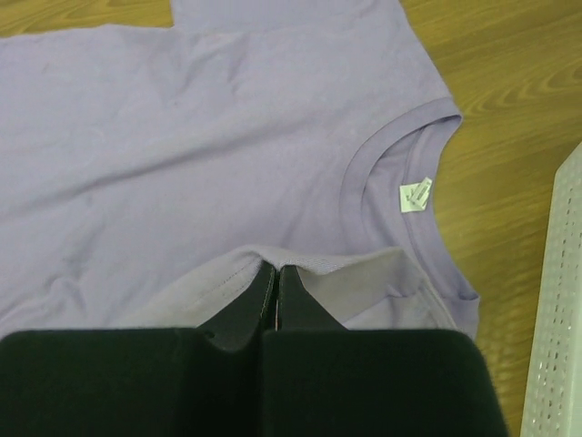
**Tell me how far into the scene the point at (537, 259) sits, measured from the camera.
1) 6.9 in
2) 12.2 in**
2

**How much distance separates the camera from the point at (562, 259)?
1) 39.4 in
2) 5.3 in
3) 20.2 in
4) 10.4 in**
4

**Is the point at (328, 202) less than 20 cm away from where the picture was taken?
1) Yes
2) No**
2

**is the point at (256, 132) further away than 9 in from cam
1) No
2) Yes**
2

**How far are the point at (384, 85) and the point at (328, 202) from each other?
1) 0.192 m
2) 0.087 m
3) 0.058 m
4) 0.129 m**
4

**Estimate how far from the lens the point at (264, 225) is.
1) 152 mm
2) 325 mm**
2

